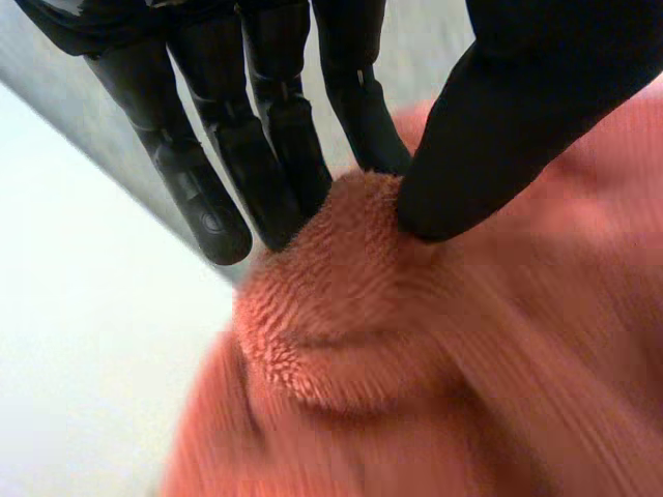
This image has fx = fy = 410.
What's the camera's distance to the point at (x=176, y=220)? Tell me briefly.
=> The point at (x=176, y=220) has a depth from the camera of 52.4 centimeters.
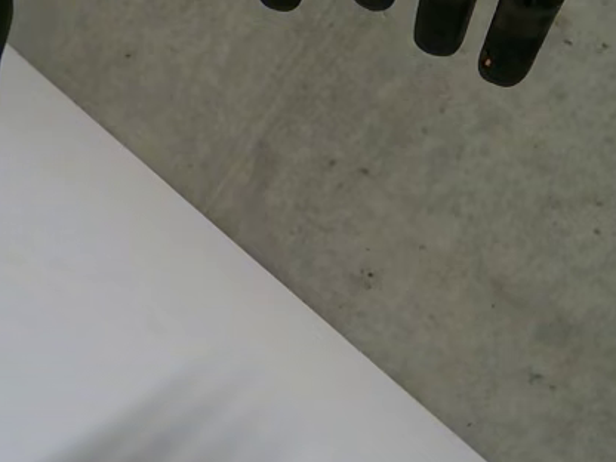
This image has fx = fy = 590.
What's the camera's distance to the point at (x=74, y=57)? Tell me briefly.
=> The point at (x=74, y=57) has a depth from the camera of 77.0 centimeters.
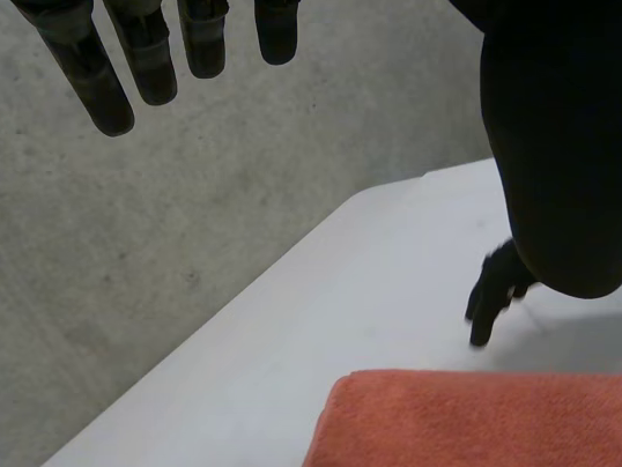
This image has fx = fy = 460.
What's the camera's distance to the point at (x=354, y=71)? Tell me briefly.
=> The point at (x=354, y=71) has a depth from the camera of 104.9 centimeters.
